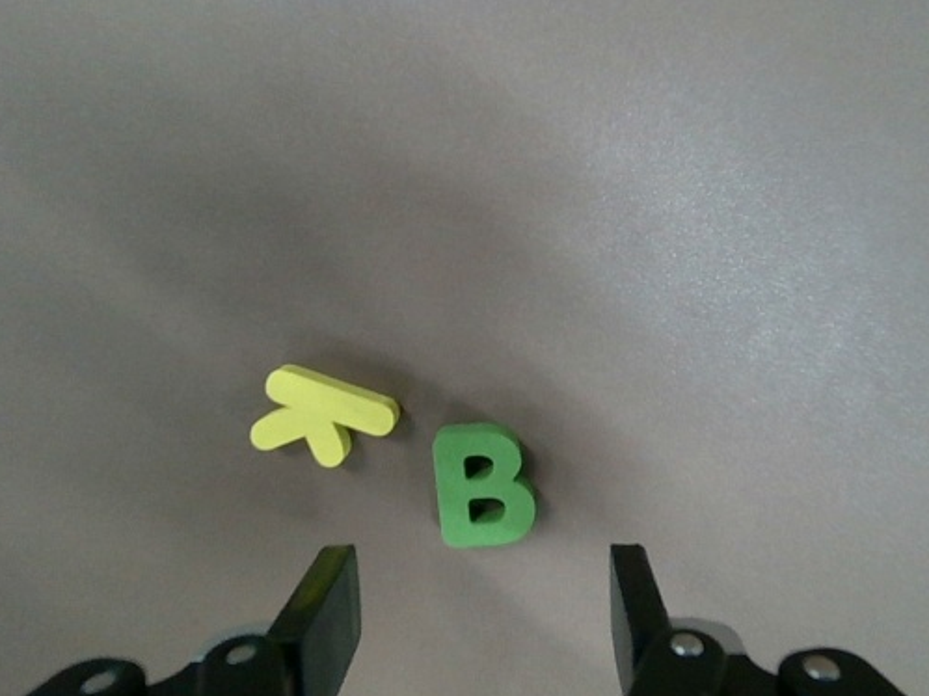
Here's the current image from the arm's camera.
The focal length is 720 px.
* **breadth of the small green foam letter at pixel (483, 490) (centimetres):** 2.2
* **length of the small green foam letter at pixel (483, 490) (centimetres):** 3.2
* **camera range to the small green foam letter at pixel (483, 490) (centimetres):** 18.4
